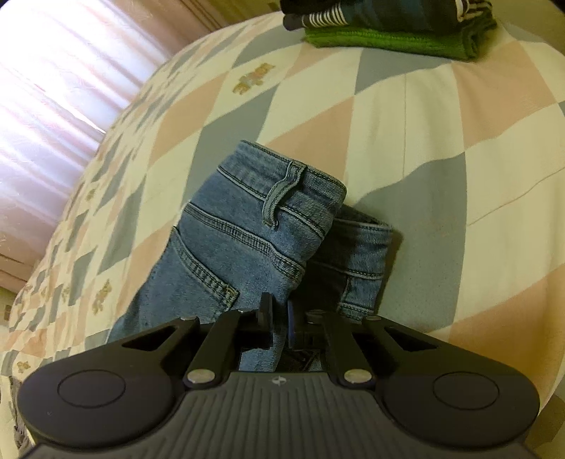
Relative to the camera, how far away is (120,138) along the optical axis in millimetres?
795

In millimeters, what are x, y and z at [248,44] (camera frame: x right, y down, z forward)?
(-71, -412, 443)

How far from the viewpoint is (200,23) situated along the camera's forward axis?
1.315m

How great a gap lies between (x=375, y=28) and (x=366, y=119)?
173 millimetres

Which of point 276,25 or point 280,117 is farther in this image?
point 276,25

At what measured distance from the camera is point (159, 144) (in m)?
0.435

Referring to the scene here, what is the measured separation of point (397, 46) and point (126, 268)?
0.552 m

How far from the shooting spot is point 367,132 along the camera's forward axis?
24.0cm

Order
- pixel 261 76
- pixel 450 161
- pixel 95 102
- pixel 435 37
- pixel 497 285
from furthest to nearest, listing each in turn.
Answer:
1. pixel 95 102
2. pixel 261 76
3. pixel 435 37
4. pixel 450 161
5. pixel 497 285

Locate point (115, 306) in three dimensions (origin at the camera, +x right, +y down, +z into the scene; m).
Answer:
(-0.291, 0.117, 0.383)

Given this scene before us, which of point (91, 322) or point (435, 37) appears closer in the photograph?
point (435, 37)

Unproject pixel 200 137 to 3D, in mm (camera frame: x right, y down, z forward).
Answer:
(-132, -165, 389)

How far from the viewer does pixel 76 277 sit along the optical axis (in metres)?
0.563

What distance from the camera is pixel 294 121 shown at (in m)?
0.301

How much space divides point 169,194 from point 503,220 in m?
0.426

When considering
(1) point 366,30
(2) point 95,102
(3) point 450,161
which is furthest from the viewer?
(2) point 95,102

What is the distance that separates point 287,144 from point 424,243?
189mm

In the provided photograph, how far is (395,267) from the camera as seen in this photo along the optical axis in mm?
180

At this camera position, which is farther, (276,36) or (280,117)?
(276,36)

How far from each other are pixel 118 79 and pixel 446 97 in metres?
1.892

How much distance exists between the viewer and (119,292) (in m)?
0.390

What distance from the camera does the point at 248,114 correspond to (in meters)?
0.355

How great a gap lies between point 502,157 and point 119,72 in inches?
77.58
